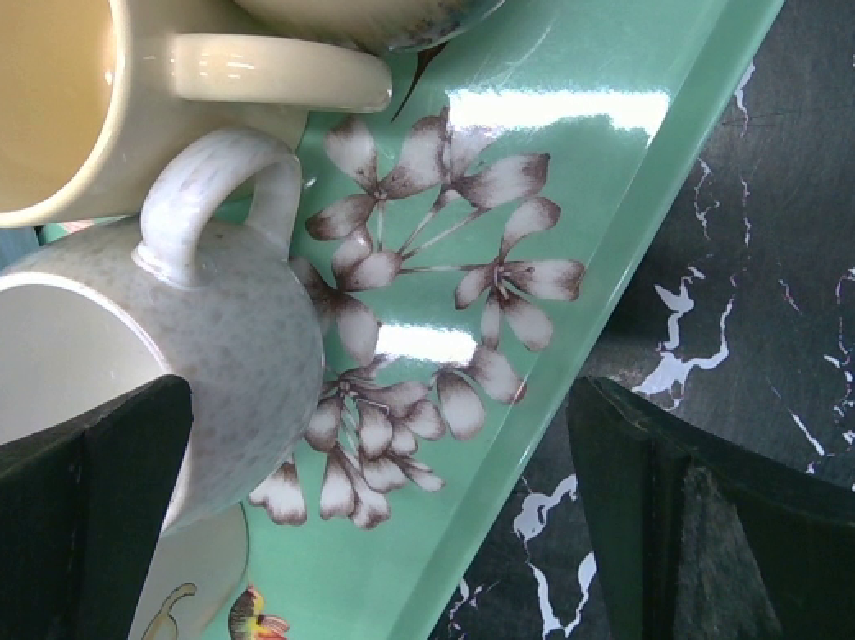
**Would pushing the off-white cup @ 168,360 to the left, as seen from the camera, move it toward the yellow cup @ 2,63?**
yes

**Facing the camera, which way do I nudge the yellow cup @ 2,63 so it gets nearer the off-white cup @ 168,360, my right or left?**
left

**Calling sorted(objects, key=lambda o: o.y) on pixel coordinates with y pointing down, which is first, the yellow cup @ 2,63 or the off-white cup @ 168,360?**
the yellow cup

